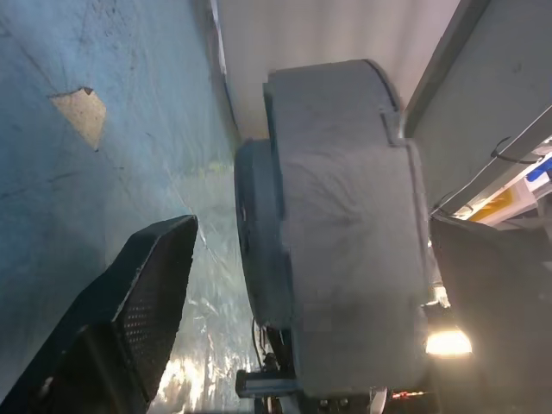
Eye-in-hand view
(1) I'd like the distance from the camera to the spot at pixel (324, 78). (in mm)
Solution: About 76 mm
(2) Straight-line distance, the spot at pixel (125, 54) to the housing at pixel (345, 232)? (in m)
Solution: About 0.167 m
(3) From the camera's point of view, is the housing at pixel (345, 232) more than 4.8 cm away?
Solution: Yes
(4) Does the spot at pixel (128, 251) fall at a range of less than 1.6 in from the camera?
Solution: No
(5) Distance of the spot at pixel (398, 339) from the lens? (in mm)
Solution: About 67 mm
